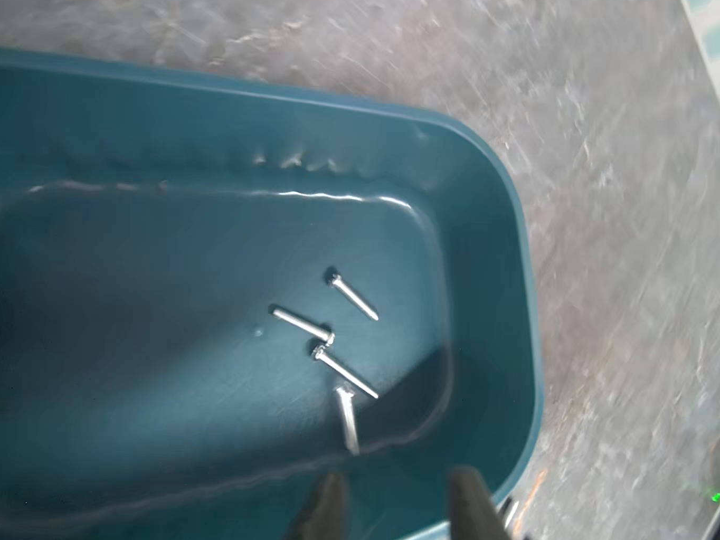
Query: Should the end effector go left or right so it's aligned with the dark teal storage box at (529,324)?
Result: Right.
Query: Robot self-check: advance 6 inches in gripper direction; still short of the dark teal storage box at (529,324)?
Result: No.
